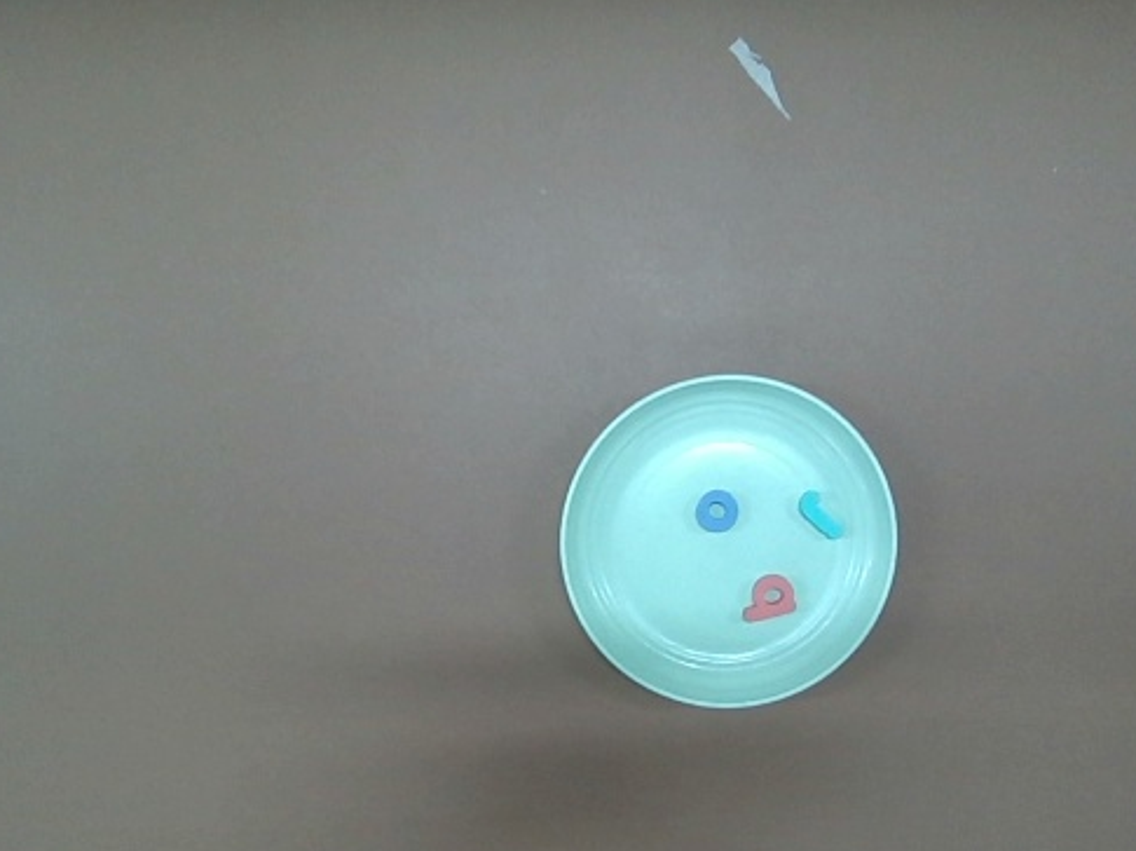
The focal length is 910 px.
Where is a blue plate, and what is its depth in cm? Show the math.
Position in the image: (729, 523)
Edges: (560, 541), (895, 541)
Apparent span = 895 − 560 = 335 px
Actual span ≈ 19.7 cm
Distance = focal length × actual span / apparent span = 910 × 19.7 / 335 = 53.5 cm
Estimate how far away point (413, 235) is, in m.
0.543
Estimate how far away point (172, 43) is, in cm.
53.4
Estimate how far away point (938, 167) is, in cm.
53.2
